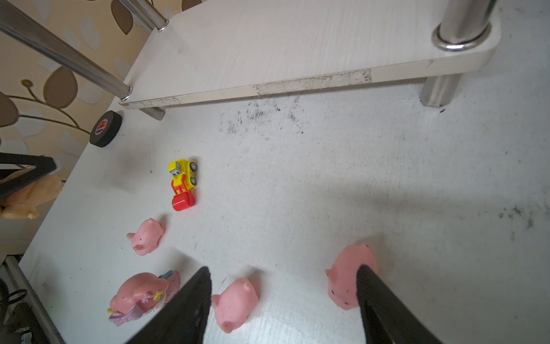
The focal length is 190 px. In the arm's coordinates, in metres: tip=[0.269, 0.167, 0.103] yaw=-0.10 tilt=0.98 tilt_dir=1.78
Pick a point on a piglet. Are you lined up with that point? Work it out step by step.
Piglet: at (233, 305)
Spot straight below the gripper: (324, 274)
Offset right in the picture ≈ -0.083 m
Offset up in the picture ≈ -0.025 m
Picture right, in the arm's axes = (cos(yaw), sin(yaw)) = (cos(-0.10), sin(-0.10)) = (0.995, -0.100)
Picture up, in the arm's axes = (-sin(yaw), cos(yaw)) = (0.100, 0.995)
Move = offset right × picture right + offset up × picture up = -0.083 × (0.995, -0.100) + (-0.025) × (0.100, 0.995) = (-0.085, -0.017) m
Target = tip + move = (0.269, 0.167) + (-0.085, -0.017) = (0.184, 0.150) m
Distance to move = √((-0.085)² + (-0.017)²) = 0.087 m
Lined up (within 0.02 m)? 0.087 ≥ 0.02, so no
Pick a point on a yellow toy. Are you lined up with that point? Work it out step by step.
Yellow toy: at (182, 168)
Spot straight below the gripper: (324, 274)
Offset right in the picture ≈ -0.187 m
Offset up in the picture ≈ 0.123 m
Picture right, in the arm's axes = (cos(yaw), sin(yaw)) = (cos(-0.10), sin(-0.10)) = (0.995, -0.100)
Picture up, in the arm's axes = (-sin(yaw), cos(yaw)) = (0.100, 0.995)
Move = offset right × picture right + offset up × picture up = -0.187 × (0.995, -0.100) + 0.123 × (0.100, 0.995) = (-0.174, 0.141) m
Target = tip + move = (0.269, 0.167) + (-0.174, 0.141) = (0.095, 0.308) m
Distance to move = √((-0.174)² + 0.141²) = 0.224 m
Lined up (within 0.02 m)? 0.224 ≥ 0.02, so no
